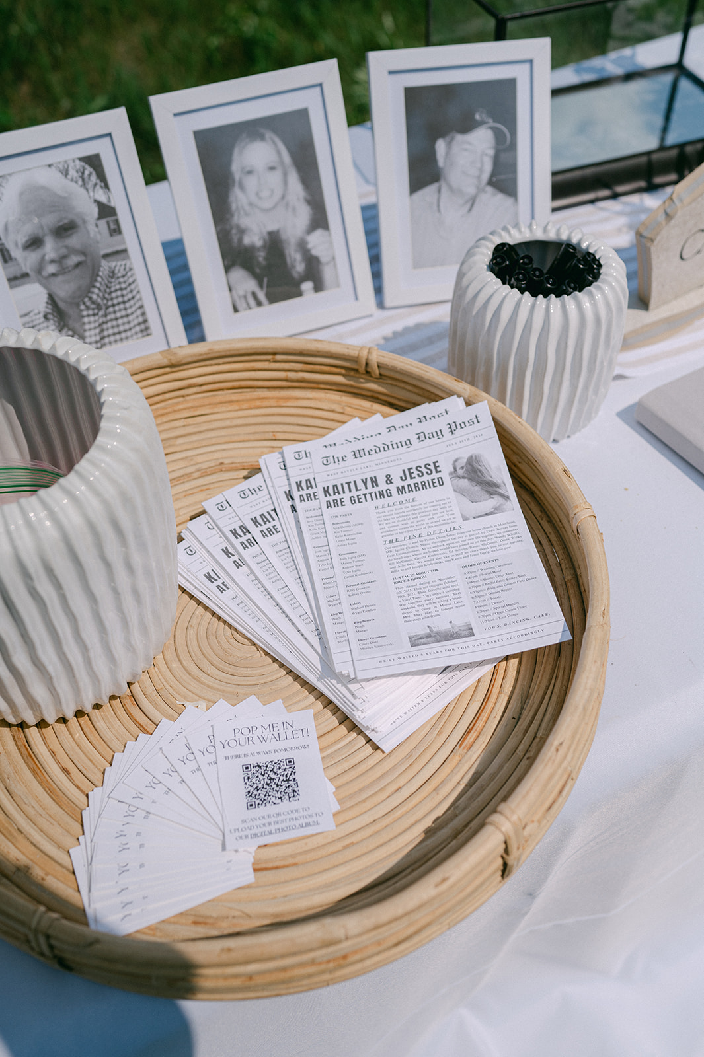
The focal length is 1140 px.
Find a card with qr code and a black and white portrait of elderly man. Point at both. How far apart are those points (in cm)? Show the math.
Card with qr code: at (271, 778), depth ≈ 65.0 cm
Black and white portrait of elderly man: at (457, 174), depth ≈ 90.8 cm
Gap in the image plane ≈ 44.5 cm
Depth gap = 90.8 − 65.0 = 25.8 cm
Straight-line distance = √(gap in the image plane² + depth gap²) = √(44.5² + 25.8²) = 51.4 cm
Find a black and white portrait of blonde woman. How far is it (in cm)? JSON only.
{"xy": [268, 209], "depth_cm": 87.3}
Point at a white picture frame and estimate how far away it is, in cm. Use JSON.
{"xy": [227, 199], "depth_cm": 86.1}
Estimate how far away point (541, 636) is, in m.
0.688
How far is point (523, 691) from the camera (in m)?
0.692
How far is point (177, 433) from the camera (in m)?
0.828
